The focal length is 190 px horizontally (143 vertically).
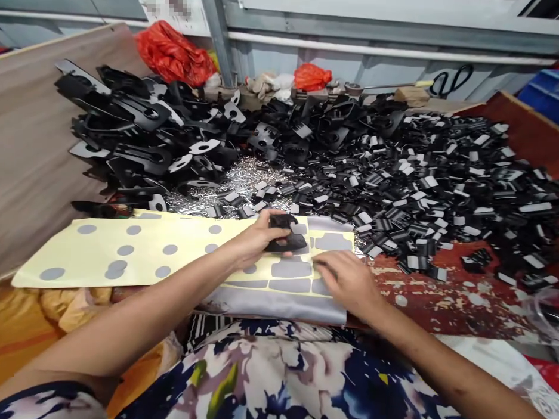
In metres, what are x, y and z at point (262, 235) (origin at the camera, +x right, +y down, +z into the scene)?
(-0.026, 0.053, 0.288)

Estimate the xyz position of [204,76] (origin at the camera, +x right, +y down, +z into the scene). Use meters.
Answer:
(-0.245, -0.577, 0.618)

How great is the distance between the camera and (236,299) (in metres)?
0.346

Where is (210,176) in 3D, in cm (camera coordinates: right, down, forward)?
(-17.5, -11.0, 48.5)

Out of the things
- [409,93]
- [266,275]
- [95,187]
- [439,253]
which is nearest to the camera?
[266,275]

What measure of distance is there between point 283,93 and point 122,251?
2.387 ft

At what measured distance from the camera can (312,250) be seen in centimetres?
38.8

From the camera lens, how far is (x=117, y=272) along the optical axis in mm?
363

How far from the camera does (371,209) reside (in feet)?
1.343

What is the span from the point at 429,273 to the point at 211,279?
1.389 ft

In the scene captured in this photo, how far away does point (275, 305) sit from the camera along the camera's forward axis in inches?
13.19

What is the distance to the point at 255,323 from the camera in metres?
0.323

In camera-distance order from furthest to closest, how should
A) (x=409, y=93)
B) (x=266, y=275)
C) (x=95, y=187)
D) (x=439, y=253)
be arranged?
(x=409, y=93), (x=95, y=187), (x=439, y=253), (x=266, y=275)

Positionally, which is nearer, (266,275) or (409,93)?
(266,275)

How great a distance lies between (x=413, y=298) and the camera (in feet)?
1.176

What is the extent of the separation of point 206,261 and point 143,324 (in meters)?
0.105

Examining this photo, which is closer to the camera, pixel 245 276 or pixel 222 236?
pixel 245 276

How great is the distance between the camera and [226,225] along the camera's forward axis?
425 mm

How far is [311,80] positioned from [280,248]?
0.684m

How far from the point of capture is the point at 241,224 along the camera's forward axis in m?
0.429

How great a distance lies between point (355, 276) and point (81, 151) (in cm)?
61.1

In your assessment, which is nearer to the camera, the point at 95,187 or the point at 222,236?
the point at 222,236

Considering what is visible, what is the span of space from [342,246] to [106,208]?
565 millimetres
